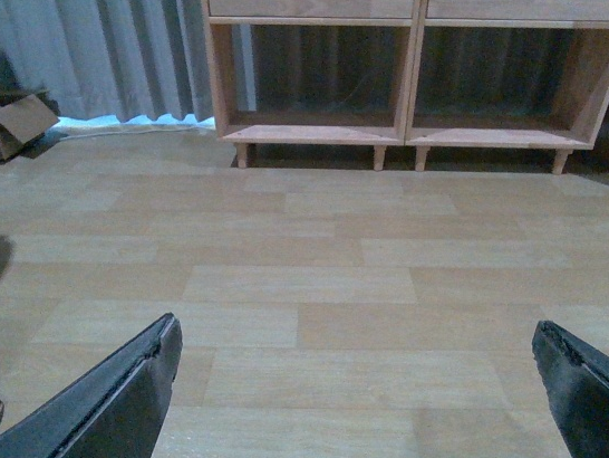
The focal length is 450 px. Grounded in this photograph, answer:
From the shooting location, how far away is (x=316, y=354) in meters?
0.782

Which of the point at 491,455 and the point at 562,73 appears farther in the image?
the point at 562,73

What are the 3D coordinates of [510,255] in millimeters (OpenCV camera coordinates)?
(492, 63, 1046)

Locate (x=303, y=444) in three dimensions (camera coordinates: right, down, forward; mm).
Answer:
(-1, 311, 634)

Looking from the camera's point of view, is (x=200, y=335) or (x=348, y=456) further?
(x=200, y=335)

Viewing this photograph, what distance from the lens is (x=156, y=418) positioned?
8.9 centimetres

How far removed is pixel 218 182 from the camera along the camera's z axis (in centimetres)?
140.8

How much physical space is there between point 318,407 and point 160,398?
64.8 centimetres

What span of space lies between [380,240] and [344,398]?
0.487 metres

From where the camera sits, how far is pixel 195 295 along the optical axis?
3.019 feet

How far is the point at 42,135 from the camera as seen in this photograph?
1777 millimetres

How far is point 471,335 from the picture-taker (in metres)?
0.816

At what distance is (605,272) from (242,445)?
2.886 ft

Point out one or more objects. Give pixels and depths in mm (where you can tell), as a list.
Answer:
- cardboard box (10, 123)
- shelf (412, 78): 1351 mm

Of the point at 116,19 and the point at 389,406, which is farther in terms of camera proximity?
the point at 116,19

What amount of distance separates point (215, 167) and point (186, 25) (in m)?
0.601

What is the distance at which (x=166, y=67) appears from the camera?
1.802m

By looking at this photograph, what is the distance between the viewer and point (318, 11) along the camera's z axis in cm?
124.9
